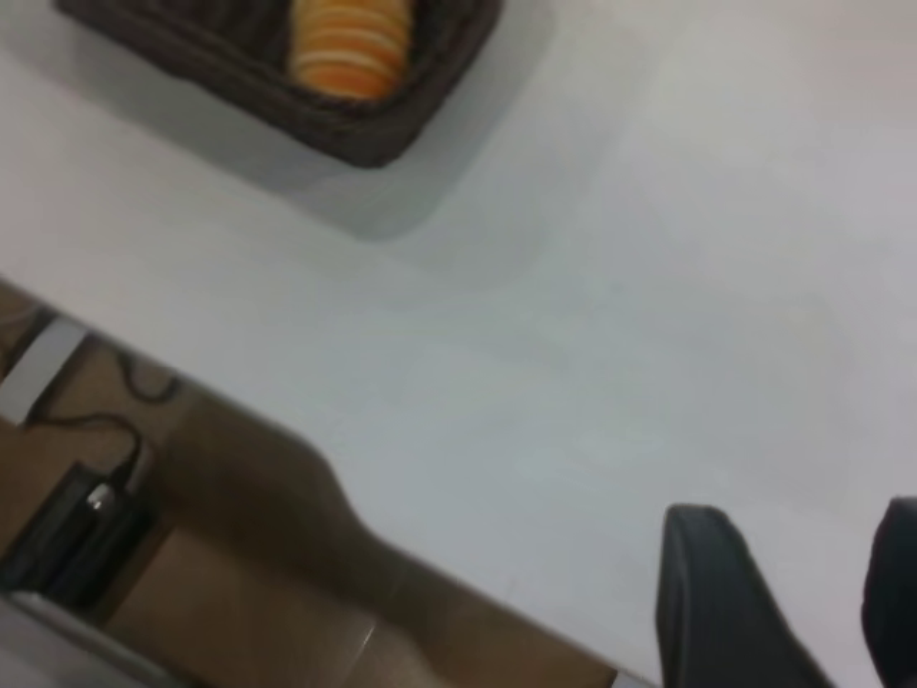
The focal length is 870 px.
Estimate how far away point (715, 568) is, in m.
0.10
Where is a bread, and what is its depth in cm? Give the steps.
Position in the image: (351, 43)
Endpoints: (291, 50), (409, 50)
Size in the image = 409 − 291 = 118 px
Actual size ≈ 6.0 cm
Distance = focal length × actual size ÷ size in the image = 870 × 6.0 ÷ 118 = 44.2 cm
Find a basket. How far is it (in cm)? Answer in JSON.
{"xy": [227, 46], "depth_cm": 38.6}
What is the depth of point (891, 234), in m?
0.47
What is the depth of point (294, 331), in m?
0.45
